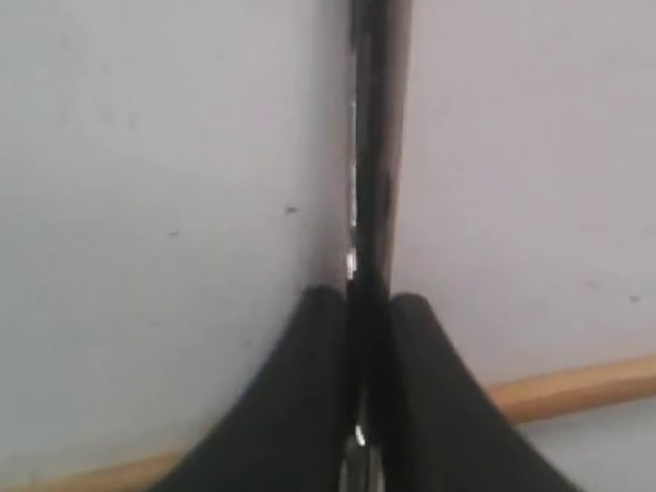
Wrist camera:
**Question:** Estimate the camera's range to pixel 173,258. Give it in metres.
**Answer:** About 0.129 meters from the camera.

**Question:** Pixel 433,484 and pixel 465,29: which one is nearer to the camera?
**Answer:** That's pixel 433,484.

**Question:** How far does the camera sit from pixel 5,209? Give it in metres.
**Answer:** Maybe 0.124 meters.

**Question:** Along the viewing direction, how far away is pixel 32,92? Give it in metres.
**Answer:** 0.118 meters or so.

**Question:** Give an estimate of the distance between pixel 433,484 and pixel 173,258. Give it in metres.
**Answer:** approx 0.067 meters

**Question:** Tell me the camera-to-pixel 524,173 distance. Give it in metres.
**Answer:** I'd estimate 0.131 meters.

